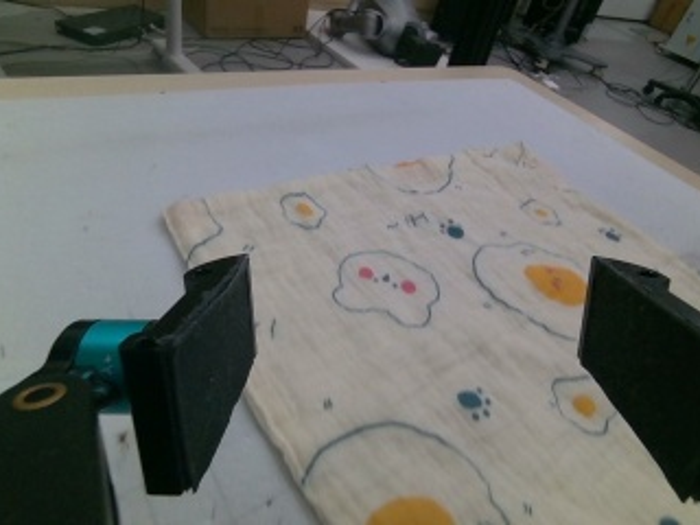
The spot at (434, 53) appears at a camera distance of 88.3 inches.
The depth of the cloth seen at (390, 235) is 10.6 inches.
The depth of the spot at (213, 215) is 9.8 inches.
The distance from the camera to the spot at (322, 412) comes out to 7.0 inches.
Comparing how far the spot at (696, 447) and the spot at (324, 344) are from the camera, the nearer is the spot at (696, 447).
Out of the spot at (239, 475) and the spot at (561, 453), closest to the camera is the spot at (239, 475).
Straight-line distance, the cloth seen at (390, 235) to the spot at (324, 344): 3.6 inches.
